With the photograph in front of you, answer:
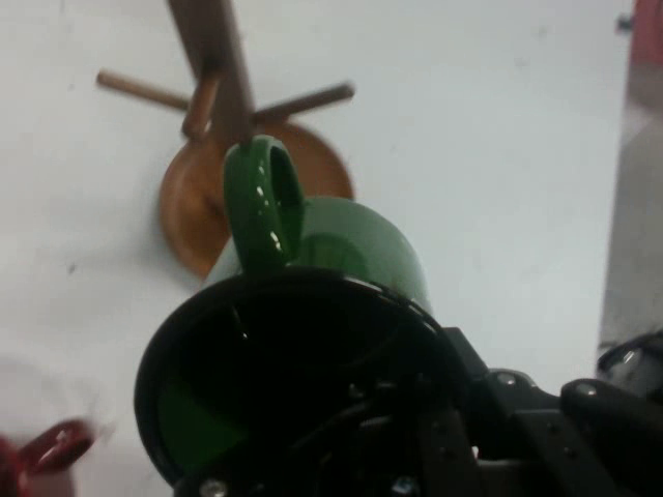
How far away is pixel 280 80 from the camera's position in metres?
0.542

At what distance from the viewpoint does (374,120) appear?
0.533m

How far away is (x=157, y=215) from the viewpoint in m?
0.498

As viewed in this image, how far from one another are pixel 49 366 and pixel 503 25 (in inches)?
18.65

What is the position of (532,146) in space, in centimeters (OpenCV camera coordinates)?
(16.9, -8.6, 52.9)

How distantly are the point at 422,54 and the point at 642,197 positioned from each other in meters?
0.863

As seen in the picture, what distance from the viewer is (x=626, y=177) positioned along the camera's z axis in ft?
4.075

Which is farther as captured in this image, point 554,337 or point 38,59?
point 38,59

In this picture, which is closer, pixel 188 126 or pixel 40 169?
pixel 188 126

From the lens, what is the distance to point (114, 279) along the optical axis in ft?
1.579

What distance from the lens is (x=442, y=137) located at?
530 millimetres

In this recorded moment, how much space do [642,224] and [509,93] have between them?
0.809m

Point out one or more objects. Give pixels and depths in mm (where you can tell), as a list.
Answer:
- green mug (299,332)
- rack (223,114): 337 mm
- red mug (47,449): 386 mm

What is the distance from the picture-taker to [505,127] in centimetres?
53.5

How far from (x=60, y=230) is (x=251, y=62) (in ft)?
0.693

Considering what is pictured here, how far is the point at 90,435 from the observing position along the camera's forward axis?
0.428m

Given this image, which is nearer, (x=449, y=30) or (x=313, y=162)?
(x=313, y=162)

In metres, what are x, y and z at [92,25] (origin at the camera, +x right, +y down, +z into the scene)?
(-0.211, -0.197, 0.559)
